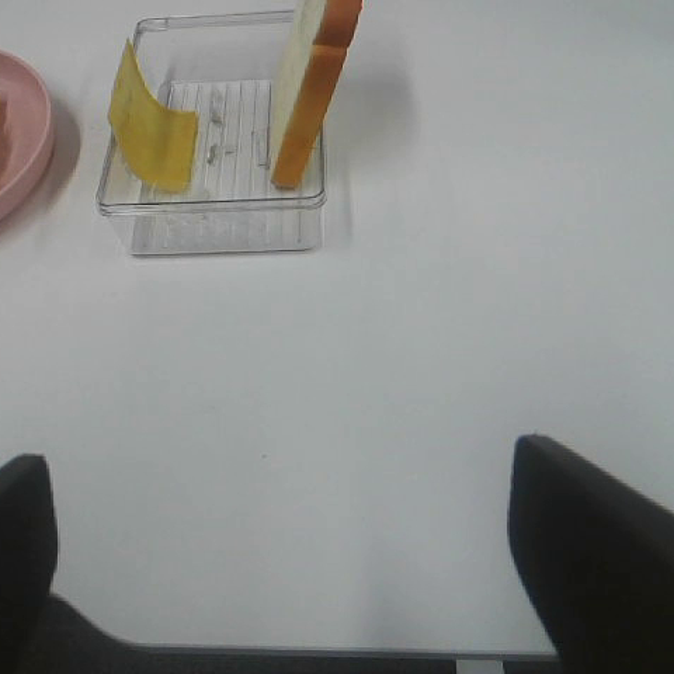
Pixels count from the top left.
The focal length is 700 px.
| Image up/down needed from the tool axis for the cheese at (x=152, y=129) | up |
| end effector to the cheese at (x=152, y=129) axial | 399 millimetres |
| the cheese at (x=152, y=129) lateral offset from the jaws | 74 millimetres left |
